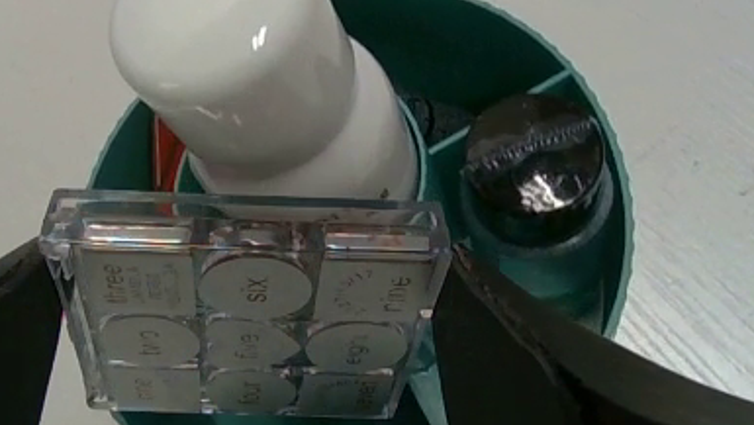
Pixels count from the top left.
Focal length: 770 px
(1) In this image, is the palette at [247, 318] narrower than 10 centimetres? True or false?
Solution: True.
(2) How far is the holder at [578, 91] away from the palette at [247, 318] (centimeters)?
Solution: 9.3 centimetres.
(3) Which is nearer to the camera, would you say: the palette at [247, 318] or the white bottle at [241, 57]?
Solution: The white bottle.
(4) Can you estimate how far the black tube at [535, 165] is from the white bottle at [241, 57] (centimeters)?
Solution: 8.0 centimetres.
